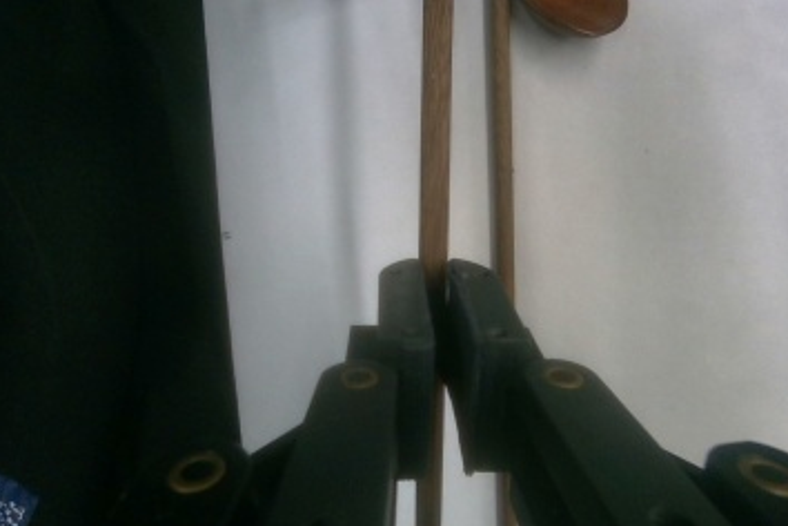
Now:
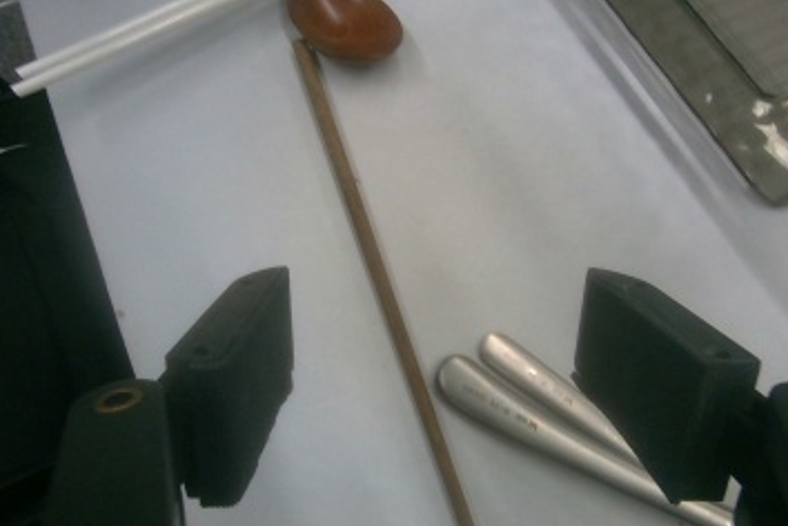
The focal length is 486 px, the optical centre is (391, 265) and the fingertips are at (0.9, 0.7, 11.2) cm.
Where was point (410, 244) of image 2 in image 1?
[546, 260]
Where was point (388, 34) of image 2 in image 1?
[608, 12]
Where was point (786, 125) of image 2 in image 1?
out of view
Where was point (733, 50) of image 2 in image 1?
out of view
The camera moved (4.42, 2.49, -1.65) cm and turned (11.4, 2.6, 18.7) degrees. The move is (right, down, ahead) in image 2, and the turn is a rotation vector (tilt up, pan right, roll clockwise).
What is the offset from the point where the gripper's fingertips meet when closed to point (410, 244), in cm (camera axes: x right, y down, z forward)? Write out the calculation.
Match in image 1: (546, 260)
Lens distortion: small
Corrected for the turn = (546, 260) rotated by (-11.4, -2.6, -18.7) degrees = (529, 309)
Disparity in x = 529 − 410 = 119 px
Pixels from centre = 529 − 391 = 138 px
Depth = (focal length × move right − pixels from centre × move ahead) ÷ disparity = (486 × 4.42 − 138 × (-1.65)) ÷ 119 = (2148.12 − (-227.7)) ÷ 119 = 2375.82 ÷ 119 = 20.0 cm
Right of the camera = (x − centre x) × depth ÷ focal length = (410 − 391) × 20.0 ÷ 486 = 0.8 cm
Down from the camera = (y − centre y) × depth ÷ focal length = (244 − 265) × 20.0 ÷ 486 = -0.9 cm
From the fingertips = (right, down, depth) − fingertips = (0.8, -0.9, 20.0) − (0.9, 0.7, 11.2) = (-0.1, -1.6, 8.8) cm
If I closed now, would that point be between the fingertips? no
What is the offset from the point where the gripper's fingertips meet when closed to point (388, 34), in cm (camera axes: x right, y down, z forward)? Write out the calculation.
Match in image 1: (608, 12)
Lens distortion: small
Corrected for the turn = (608, 12) rotated by (-11.4, -2.6, -18.7) degrees = (497, 80)
Disparity in x = 497 − 388 = 109 px
Pixels from centre = 497 − 391 = 106 px
Depth = (focal length × move right − pixels from centre × move ahead) ÷ disparity = (486 × 4.42 − 106 × (-1.65)) ÷ 109 = (2148.12 − (-174.9)) ÷ 109 = 2323.02 ÷ 109 = 21.3 cm
Right of the camera = (x − centre x) × depth ÷ focal length = (388 − 391) × 21.3 ÷ 486 = -0.1 cm
Down from the camera = (y − centre y) × depth ÷ focal length = (34 − 265) × 21.3 ÷ 486 = -10.1 cm
From the fingertips = (right, down, depth) − fingertips = (-0.1, -10.1, 21.3) − (0.9, 0.7, 11.2) = (-1.0, -10.8, 10.1) cm
If I closed now, would that point be between the fingertips? no
